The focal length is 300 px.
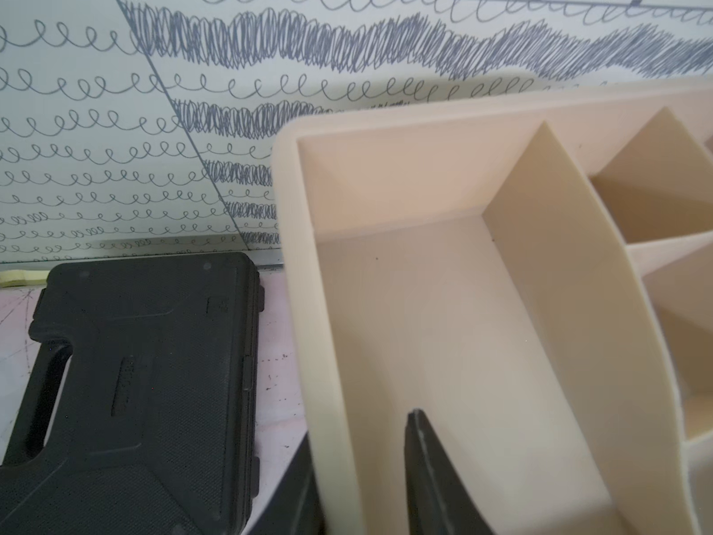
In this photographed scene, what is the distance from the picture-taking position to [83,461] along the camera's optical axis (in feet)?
0.783

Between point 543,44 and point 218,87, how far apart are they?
22.6cm

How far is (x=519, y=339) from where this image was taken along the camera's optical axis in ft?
0.496

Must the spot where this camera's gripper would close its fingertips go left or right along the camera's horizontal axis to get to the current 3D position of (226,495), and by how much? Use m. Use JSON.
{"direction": "left", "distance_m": 0.102}

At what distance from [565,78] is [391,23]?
0.144 m

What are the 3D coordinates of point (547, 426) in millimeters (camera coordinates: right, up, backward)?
(91, -71, -140)

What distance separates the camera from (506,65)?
8.21 inches

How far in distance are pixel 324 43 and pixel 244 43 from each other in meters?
0.049

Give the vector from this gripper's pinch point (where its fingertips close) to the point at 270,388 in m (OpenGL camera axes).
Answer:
(-0.095, -0.071, -0.227)

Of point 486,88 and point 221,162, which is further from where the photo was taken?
point 221,162

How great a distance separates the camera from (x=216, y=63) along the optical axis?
0.197 metres

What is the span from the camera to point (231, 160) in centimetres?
27.0

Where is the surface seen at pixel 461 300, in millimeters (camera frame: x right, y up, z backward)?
(55, -16, -155)

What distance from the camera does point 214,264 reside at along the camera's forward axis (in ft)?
1.008

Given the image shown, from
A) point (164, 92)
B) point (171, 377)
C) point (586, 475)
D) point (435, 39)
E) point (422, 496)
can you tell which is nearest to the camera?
point (422, 496)

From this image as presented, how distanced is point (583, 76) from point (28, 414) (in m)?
0.521

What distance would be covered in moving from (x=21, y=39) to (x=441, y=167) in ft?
0.819

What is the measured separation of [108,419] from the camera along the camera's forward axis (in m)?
0.250

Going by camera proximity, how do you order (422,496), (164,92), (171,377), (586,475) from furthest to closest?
(171,377)
(164,92)
(586,475)
(422,496)

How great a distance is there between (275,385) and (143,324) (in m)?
0.134

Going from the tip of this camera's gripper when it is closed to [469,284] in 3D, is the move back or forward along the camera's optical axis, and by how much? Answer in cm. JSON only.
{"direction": "forward", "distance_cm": 6.2}

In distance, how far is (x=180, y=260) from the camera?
307mm

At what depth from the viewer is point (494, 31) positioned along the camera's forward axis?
0.188 meters

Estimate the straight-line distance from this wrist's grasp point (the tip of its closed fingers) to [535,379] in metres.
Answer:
0.098

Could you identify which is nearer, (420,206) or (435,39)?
(420,206)

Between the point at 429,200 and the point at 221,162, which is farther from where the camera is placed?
the point at 221,162

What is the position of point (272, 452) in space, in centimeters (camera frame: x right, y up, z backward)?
(-8.1, -16.9, -30.1)
